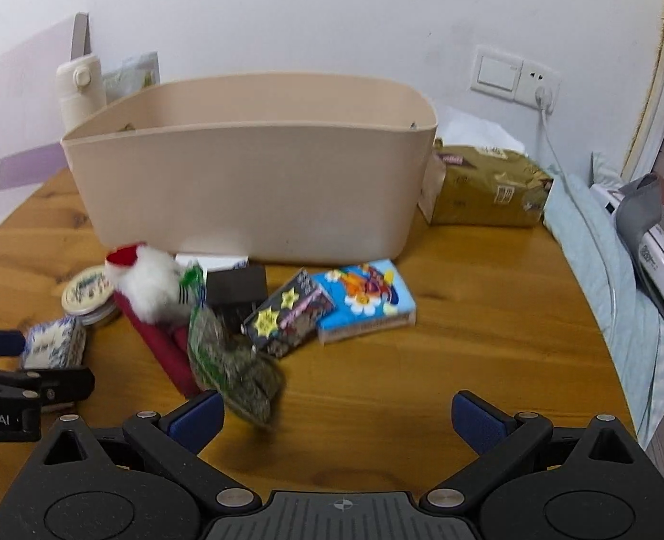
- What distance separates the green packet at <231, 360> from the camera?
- about 16.5 centimeters
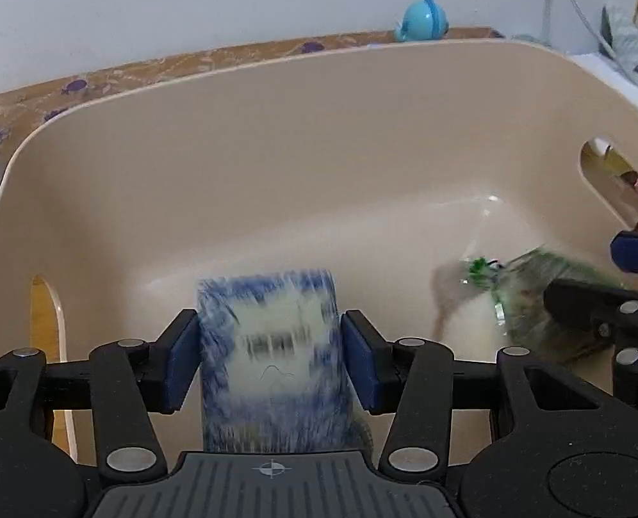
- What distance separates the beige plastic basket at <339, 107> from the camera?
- about 23.6 centimeters
